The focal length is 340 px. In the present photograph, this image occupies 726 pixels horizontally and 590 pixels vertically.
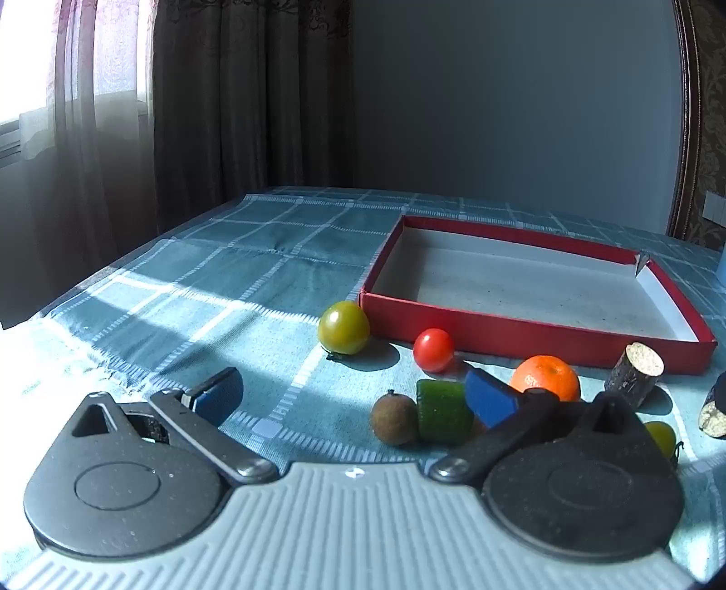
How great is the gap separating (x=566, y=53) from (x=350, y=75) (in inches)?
32.49

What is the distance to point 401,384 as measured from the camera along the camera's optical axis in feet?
0.66

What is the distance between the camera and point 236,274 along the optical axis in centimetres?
32.5

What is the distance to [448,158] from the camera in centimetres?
113.9

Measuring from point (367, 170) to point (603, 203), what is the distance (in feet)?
3.01

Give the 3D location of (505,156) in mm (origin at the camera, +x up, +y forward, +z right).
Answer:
(457, 1028, 522)

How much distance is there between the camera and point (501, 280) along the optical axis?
0.31m

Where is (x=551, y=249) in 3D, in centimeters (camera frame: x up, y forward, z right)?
(4.5, 34.5, 23.0)

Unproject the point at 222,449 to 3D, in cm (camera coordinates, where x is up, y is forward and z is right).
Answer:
(-3.8, 6.9, -3.1)

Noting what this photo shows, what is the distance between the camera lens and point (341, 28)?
104.4 centimetres

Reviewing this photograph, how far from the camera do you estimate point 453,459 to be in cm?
6.6

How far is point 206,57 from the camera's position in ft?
2.18

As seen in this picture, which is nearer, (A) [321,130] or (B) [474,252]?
(B) [474,252]

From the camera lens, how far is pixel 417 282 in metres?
0.31

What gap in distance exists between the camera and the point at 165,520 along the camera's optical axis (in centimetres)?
4.2

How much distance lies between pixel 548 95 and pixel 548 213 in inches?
24.41

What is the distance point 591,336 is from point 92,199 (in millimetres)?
844

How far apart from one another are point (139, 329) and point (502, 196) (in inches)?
45.96

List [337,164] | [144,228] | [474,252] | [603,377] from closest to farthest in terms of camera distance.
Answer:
1. [603,377]
2. [474,252]
3. [144,228]
4. [337,164]

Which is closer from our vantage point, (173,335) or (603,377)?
(603,377)

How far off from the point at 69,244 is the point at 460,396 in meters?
0.80

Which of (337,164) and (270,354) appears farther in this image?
(337,164)

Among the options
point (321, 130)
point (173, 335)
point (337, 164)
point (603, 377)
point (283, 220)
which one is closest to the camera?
point (603, 377)
